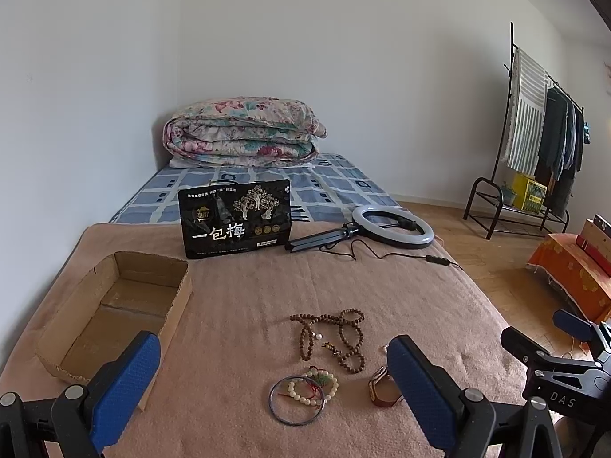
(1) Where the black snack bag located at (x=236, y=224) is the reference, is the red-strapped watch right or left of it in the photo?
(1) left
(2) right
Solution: (2)
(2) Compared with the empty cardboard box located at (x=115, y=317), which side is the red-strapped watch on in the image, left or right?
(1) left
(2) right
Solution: (2)
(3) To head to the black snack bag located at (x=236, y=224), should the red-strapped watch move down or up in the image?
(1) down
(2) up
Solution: (2)
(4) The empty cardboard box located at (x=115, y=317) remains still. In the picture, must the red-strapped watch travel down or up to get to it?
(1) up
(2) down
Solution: (1)
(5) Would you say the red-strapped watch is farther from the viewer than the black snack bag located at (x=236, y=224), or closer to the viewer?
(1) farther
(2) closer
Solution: (2)
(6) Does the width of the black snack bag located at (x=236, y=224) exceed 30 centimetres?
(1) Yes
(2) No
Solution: (2)
